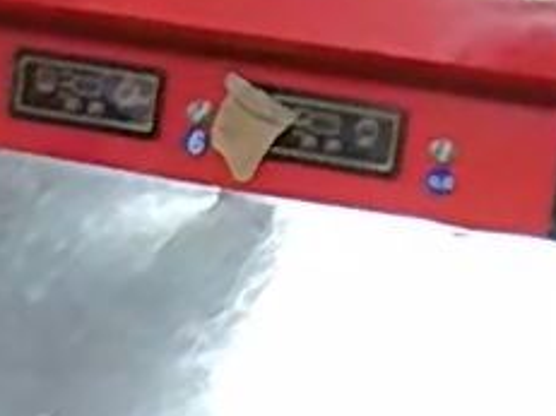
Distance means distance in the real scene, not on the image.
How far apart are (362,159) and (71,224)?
462mm

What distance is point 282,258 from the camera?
0.725 meters

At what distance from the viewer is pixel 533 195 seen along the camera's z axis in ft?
3.719

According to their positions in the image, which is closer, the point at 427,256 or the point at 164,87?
the point at 427,256

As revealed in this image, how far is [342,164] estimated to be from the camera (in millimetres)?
1162

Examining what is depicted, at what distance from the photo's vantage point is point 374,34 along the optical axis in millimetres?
1108

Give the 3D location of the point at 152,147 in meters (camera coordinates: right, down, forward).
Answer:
(-0.105, -0.050, 1.183)

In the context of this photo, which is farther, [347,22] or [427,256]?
[347,22]

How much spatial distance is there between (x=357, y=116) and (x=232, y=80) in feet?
0.349

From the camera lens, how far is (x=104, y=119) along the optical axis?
1.184 m

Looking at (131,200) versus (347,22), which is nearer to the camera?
(131,200)

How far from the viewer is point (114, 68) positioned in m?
1.181

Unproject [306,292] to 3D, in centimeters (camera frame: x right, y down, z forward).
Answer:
(1.5, 4.3, 71.6)

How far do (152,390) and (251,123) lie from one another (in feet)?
1.797

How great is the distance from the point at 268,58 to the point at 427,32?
0.134 meters

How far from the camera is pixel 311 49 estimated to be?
1.130 m

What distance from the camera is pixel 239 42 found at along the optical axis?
3.776 feet

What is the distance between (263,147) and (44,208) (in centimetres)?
43.5

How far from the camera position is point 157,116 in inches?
46.44

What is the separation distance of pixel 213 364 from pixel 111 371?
0.156 ft

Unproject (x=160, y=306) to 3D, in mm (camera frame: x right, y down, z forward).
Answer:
(-58, 48, 690)

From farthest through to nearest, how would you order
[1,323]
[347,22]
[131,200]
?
[347,22] > [131,200] > [1,323]

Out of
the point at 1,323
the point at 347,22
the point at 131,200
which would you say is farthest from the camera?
the point at 347,22
